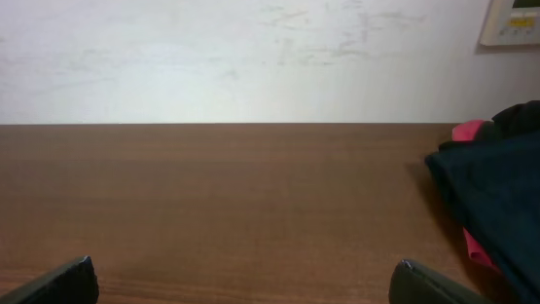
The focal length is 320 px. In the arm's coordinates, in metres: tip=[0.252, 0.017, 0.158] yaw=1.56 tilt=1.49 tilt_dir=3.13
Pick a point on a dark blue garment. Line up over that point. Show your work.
Dark blue garment: pixel (495, 176)
Going straight down, the gripper lands: below the picture
Offset right in the picture ≈ 0.291 m
Offset up in the picture ≈ 0.247 m
Picture right, in the arm's axes = (cos(yaw), sin(yaw)) = (cos(1.56), sin(1.56)) = (0.011, 1.000)
Picture up, in the arm's axes = (-sin(yaw), cos(yaw)) = (-1.000, 0.011)
Move = offset right * picture right + offset up * picture up = 0.291 * (0.011, 1.000) + 0.247 * (-1.000, 0.011) = (-0.244, 0.294) m
Target = tip + move = (0.252, 0.017) + (-0.244, 0.294) = (0.008, 0.311) m
Distance to move = sqrt((-0.244)^2 + 0.294^2) = 0.382 m
Already lined up (within 0.02 m)? 0.382 >= 0.02, so no
